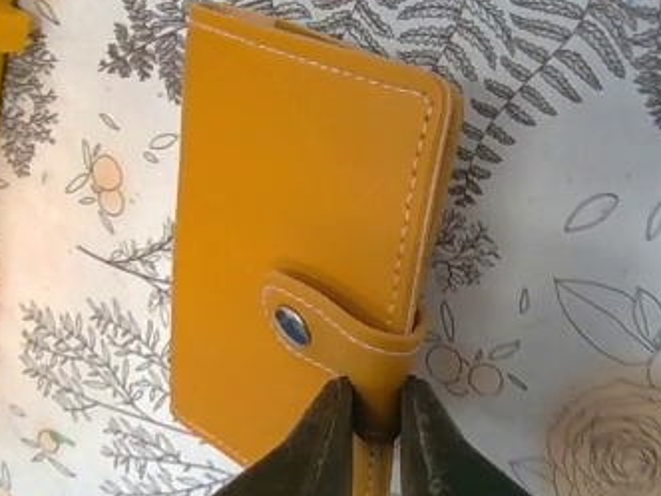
**Question:** Has pixel (8, 60) got more than 13 cm of space between it and the camera?
[a] No [b] Yes
**Answer:** [b] Yes

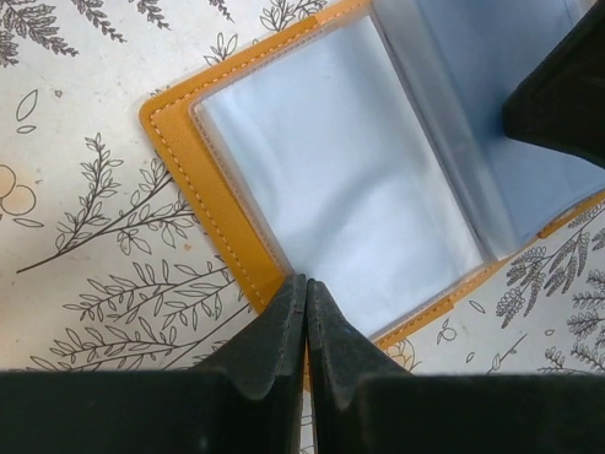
**Question:** Has pixel (441, 287) got more than 10 cm of space between it and the camera?
[a] No [b] Yes
**Answer:** [b] Yes

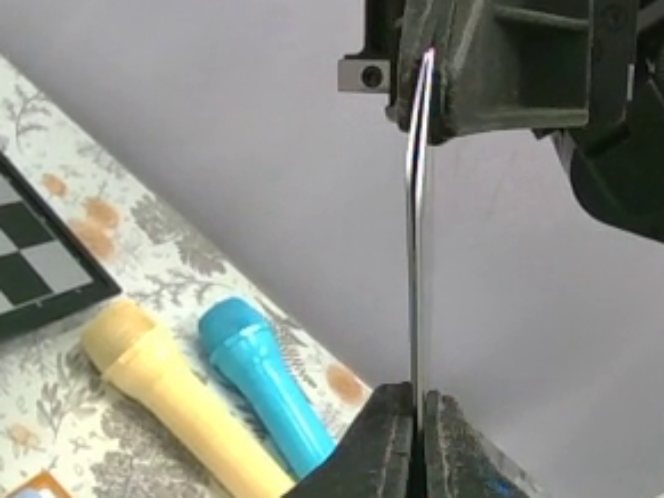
**Question:** Has pixel (320, 277) got more than 50 cm of space between it and the camera?
[a] Yes [b] No
**Answer:** [a] Yes

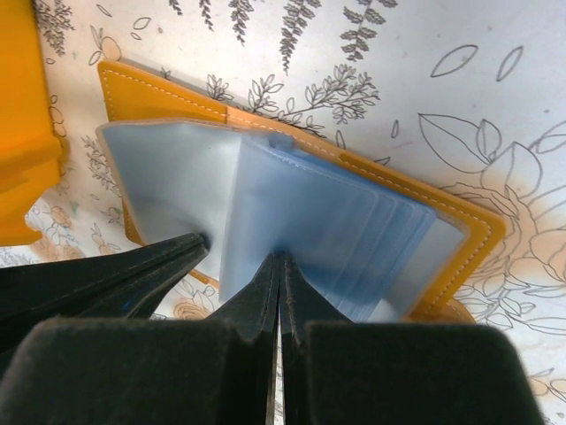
**Question:** Has pixel (377, 186) got more than 5 cm of space between it and the camera?
[a] No [b] Yes
**Answer:** [b] Yes

